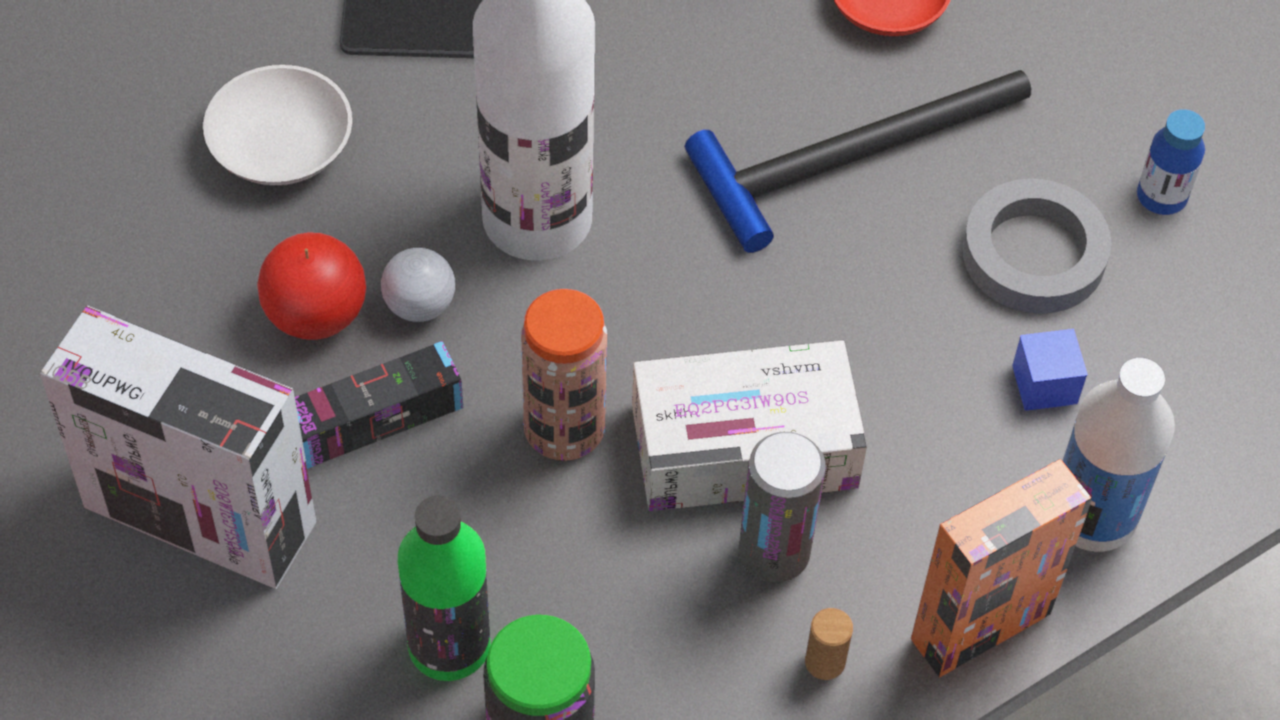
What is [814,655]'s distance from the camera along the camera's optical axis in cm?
175.6

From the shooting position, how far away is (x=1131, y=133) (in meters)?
2.055

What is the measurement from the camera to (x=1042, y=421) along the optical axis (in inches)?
74.87

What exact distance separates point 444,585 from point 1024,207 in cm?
61.7

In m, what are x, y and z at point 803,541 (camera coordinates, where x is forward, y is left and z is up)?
(1.776, -0.116, -0.129)

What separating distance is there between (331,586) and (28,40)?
58.3 cm

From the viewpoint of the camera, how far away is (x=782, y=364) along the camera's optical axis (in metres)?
1.851

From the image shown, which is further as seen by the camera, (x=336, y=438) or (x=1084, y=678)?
(x=1084, y=678)

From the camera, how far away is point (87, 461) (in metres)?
1.770

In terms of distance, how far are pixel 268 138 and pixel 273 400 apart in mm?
409

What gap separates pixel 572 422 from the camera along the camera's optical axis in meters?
1.822

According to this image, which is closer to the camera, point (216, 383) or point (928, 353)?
point (216, 383)

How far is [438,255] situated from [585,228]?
128 millimetres

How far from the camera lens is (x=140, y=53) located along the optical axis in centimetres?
207.6

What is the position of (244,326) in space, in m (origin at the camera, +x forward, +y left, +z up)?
(1.932, 0.306, 0.026)

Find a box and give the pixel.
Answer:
(998,567)

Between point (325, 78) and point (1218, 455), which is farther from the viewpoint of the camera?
point (325, 78)

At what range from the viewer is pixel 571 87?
180.6cm
